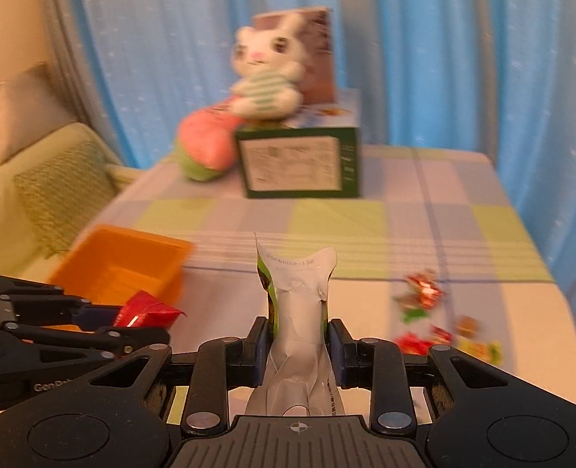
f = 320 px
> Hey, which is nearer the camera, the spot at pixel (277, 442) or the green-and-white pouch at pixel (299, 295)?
It looks like the spot at pixel (277, 442) is nearer.
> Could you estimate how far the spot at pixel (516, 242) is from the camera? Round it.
About 0.40 metres.
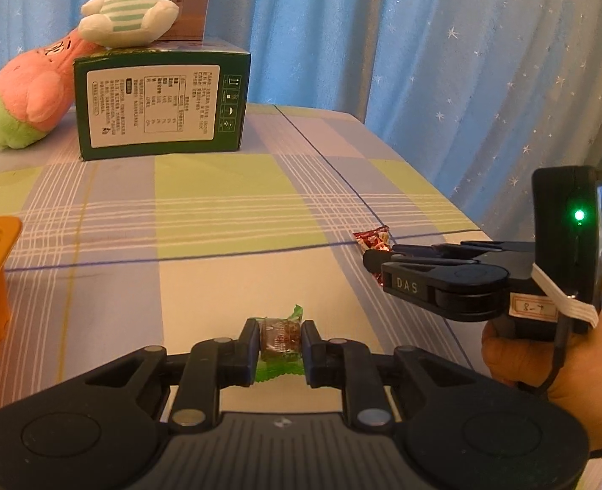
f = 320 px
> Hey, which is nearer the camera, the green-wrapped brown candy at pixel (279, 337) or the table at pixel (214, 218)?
It looks like the green-wrapped brown candy is nearer.
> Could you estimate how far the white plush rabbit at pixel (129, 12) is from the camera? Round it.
About 0.24 metres.
